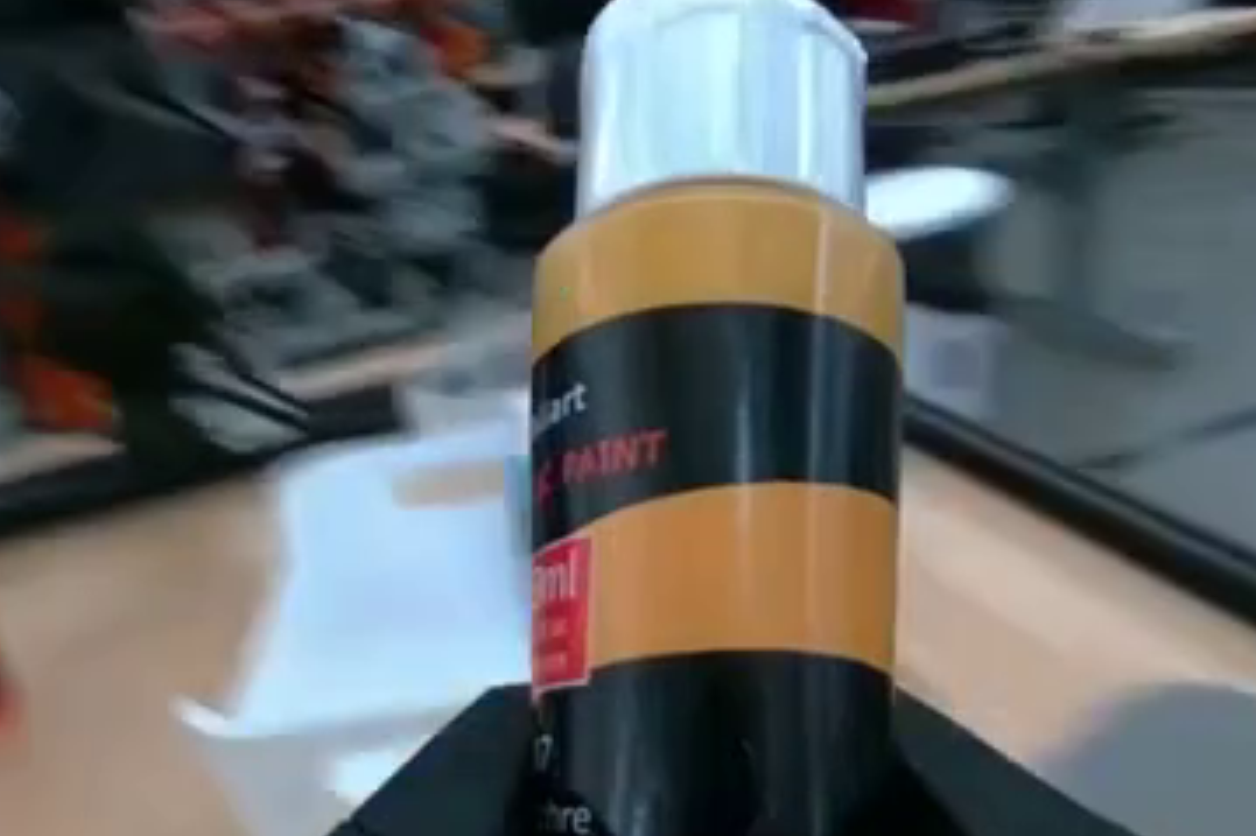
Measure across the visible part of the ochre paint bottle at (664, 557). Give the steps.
Actual size ≈ 2.8 cm
Endpoints: (537, 557), (893, 557)
Size in pixels = 893 - 537 = 356 px
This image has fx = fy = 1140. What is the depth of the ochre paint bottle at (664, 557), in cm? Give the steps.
Depth = focal length * actual size / size in pixels = 1140 * 2.8 / 356 = 9.0 cm
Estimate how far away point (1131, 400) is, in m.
2.679
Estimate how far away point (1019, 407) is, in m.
2.756
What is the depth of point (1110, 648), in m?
0.438
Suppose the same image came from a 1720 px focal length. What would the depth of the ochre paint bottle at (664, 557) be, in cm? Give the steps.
Depth = focal length * actual size / size in pixels = 1720 * 2.8 / 356 = 13.5 cm
